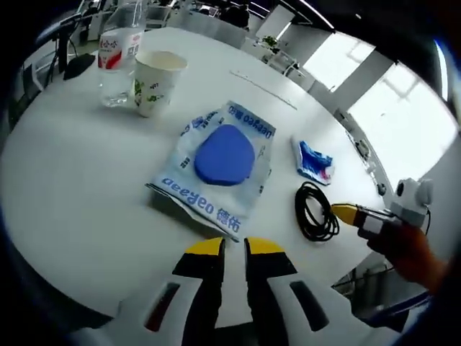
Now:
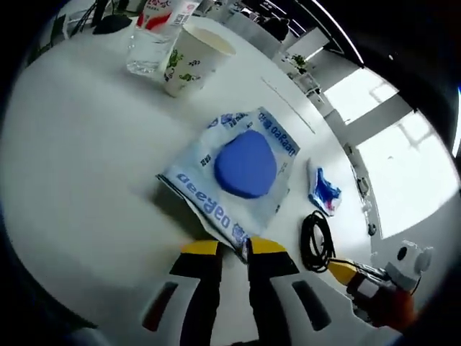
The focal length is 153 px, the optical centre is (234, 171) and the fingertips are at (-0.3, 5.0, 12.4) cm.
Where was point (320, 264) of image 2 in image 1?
[324, 232]
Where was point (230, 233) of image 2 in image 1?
[215, 217]
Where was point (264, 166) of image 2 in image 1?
[241, 154]
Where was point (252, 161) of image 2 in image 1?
[228, 152]
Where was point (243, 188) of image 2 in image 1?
[223, 178]
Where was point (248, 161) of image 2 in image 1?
[224, 154]
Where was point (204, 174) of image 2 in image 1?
[186, 174]
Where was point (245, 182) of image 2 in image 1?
[224, 172]
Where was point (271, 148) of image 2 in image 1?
[246, 136]
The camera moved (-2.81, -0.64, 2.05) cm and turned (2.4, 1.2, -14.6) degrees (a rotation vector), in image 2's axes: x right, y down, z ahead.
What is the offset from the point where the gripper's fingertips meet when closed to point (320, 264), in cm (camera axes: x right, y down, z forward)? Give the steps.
In image 1: (324, 232)
Lens distortion: too large to triangulate
Depth by eye ≈ 18.4 cm
Right of the camera ≈ 13.9 cm
Down from the camera ≈ 14.9 cm
From the fingertips = (right, down, depth) - fingertips = (13.9, 14.9, 18.4) - (-0.3, 5.0, 12.4) = (14.2, 9.9, 6.0) cm
Would closing now pinch that exact spot? no
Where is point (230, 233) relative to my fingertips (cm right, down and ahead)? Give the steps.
In image 1: (215, 217)
Lens distortion: small
With the camera's turn undone = (215, 217) rotated by (-2.4, -1.2, 14.6) degrees = (200, 217)
Parallax in x = 200 - 230 = -30 px
Pixels from centre = 200 - 234 = -34 px
Depth = (focal length * move right - pixels from centre * move ahead) / parallax = (153 * (-2.81) - (-34) * 2.05) / (-30) = (-429.93 - (-69.7)) / (-30) = -360.23 / (-30) = 12.0 cm
Right of the camera ≈ -0.4 cm
Down from the camera ≈ 5.1 cm
From the fingertips = (right, down, depth) - fingertips = (-0.4, 5.1, 12.0) - (-0.3, 5.0, 12.4) = (-0.1, 0.1, -0.4) cm
Would closing now pinch that exact spot? yes
